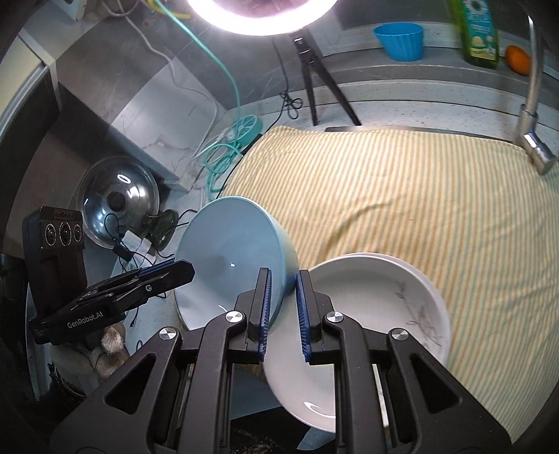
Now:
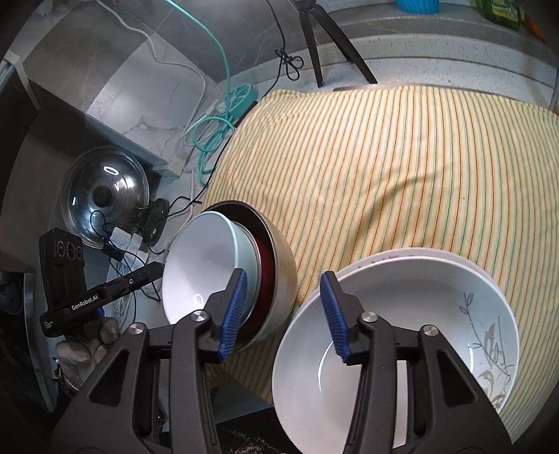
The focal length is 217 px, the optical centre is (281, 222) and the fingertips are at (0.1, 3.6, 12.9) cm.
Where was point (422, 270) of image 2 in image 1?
[366, 265]
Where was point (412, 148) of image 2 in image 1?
[376, 182]
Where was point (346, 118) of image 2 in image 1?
[330, 156]
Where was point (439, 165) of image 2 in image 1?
[395, 194]
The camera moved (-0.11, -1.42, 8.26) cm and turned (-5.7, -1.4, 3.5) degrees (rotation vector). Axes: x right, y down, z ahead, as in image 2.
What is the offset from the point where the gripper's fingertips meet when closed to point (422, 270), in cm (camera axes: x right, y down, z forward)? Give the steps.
Match in image 1: (366, 265)
Lens distortion: too large to triangulate
Depth ≈ 11.5 cm
Right of the camera ≈ 9.1 cm
Down from the camera ≈ 3.1 cm
Offset = (right, down, depth) - fingertips = (9.1, 3.1, 11.5) - (0.1, 3.6, 12.9) = (9.0, -0.5, -1.4) cm
Between the fingers? no
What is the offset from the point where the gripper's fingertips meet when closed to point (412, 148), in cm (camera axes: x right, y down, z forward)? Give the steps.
Match in image 1: (376, 182)
Lens distortion: too large to triangulate
Depth ≈ 18.7 cm
Right of the camera ≈ 13.8 cm
Down from the camera ≈ -7.7 cm
Offset = (right, down, depth) - fingertips = (13.8, -7.7, 18.7) - (0.1, 3.6, 12.9) = (13.7, -11.3, 5.8) cm
Between the fingers? no
